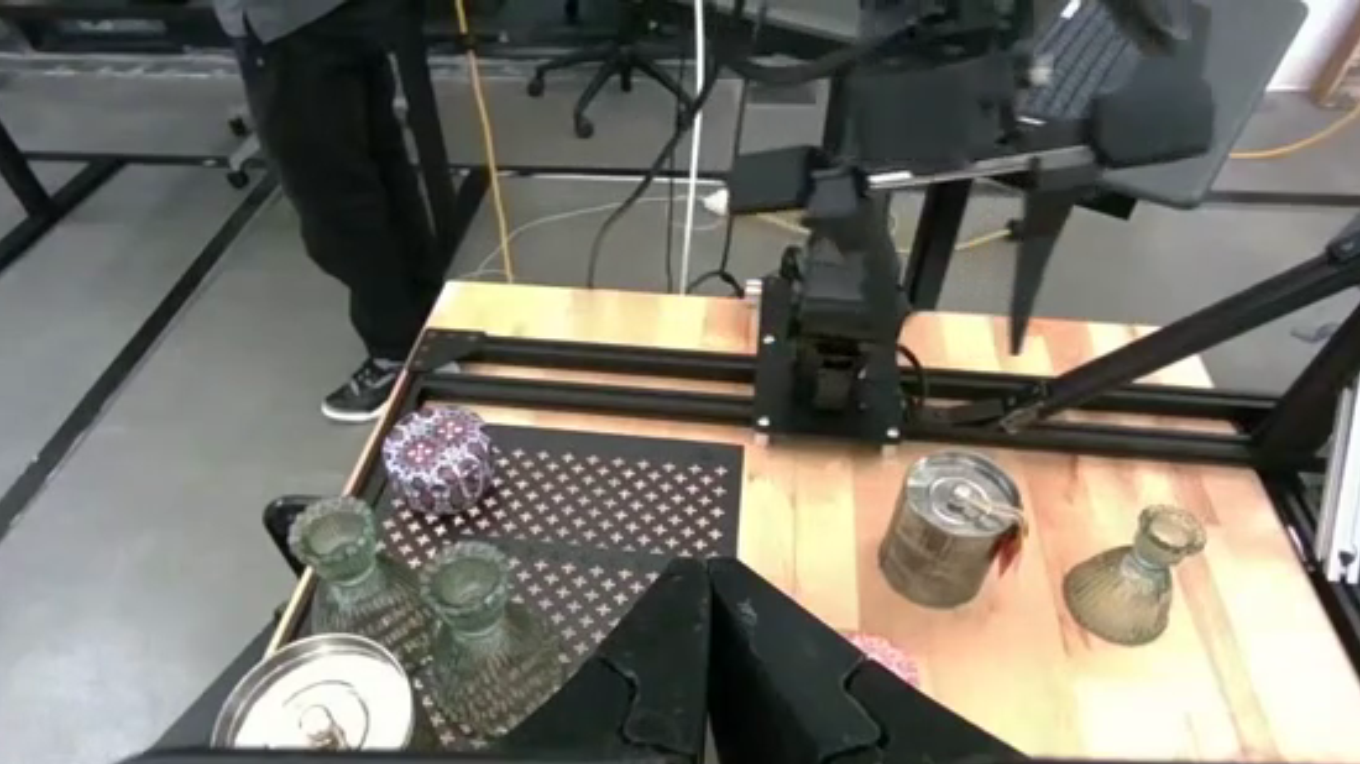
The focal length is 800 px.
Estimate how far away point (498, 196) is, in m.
2.452
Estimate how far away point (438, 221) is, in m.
2.278
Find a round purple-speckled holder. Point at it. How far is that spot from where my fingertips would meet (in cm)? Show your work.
Where the fingertips would meet: at (699, 593), depth ≈ 11.0 cm
Round purple-speckled holder: at (438, 446), depth ≈ 45.7 cm
Ahead = object depth − fingertip depth = 45.7 − 11.0 = 34.7 cm
Right of the fingertips ≈ -11.7 cm
Down from the fingertips ≈ -2.3 cm
Distance = √(ahead² + right² + down²) = √(34.7² + (-11.7)² + (-2.3)²) = 36.7 cm
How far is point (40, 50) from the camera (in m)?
3.280
